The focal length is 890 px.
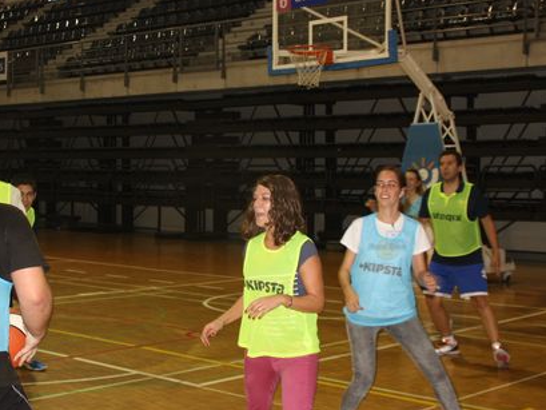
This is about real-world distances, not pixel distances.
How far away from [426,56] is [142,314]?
8853 mm

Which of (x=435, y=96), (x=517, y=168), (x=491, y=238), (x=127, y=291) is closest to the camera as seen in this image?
(x=491, y=238)

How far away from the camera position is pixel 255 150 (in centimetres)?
2136

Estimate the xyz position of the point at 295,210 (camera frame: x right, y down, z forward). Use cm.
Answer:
(11, 3, 418)

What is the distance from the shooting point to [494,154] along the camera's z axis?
17.4 metres

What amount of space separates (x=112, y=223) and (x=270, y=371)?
21781mm

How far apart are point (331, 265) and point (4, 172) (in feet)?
49.6

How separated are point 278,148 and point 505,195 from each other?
208 inches

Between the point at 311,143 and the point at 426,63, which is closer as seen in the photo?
the point at 426,63

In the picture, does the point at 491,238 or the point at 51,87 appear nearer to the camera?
the point at 491,238

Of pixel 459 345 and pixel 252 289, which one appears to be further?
pixel 459 345

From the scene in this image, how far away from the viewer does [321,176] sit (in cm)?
2022

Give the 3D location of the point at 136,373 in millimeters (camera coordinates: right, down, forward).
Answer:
(-1132, 1399, 7322)

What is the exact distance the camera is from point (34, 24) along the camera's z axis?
29.5 m

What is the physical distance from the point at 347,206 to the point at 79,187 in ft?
31.0

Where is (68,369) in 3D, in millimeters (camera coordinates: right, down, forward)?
(-1725, 1387, 7411)

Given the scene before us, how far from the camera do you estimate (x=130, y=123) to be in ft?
83.7

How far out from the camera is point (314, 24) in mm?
15500

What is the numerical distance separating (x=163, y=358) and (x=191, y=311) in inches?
113

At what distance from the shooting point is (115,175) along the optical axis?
24.3m

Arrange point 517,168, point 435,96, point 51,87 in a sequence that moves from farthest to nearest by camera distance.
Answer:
point 51,87 → point 517,168 → point 435,96

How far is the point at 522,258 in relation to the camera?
1843 cm

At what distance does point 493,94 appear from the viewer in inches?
745
